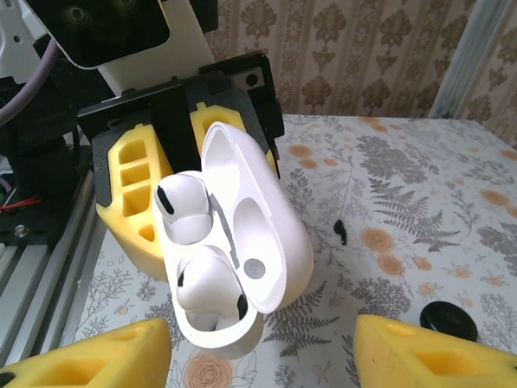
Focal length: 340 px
<question>If the earbud at pixel (x=182, y=196) is dragged toward the black disc at pixel (x=445, y=317), which side of the earbud at pixel (x=182, y=196) trails, right or left?</question>
<answer>Left</answer>
<question>As a diptych made by cutting this image in two, which panel omits the black disc at pixel (x=445, y=317), left or right?</question>
<answer>Left</answer>
<question>Of the black disc at pixel (x=445, y=317) and the earbud at pixel (x=182, y=196), is the earbud at pixel (x=182, y=196) the one that isn't nearer the camera?</question>
<answer>No</answer>
